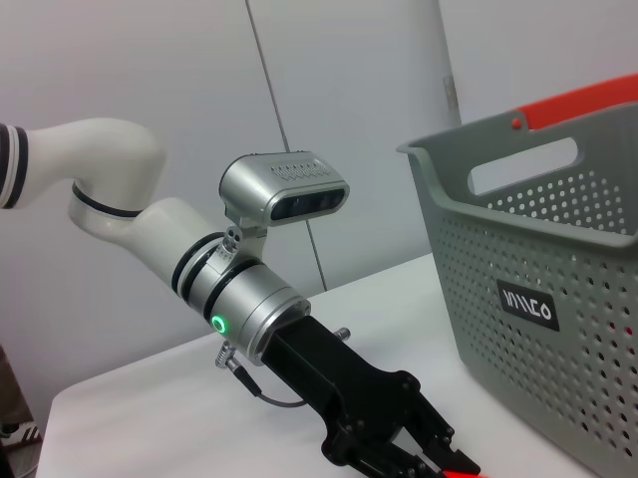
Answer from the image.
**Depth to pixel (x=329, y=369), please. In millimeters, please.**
396 mm

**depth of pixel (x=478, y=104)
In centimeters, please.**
81.3 cm

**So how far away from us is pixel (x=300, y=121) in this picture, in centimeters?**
78.5 cm

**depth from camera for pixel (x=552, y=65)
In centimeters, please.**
69.9 cm

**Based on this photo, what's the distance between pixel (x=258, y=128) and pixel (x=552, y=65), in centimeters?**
35.8 cm

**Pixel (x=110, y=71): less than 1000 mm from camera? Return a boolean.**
true

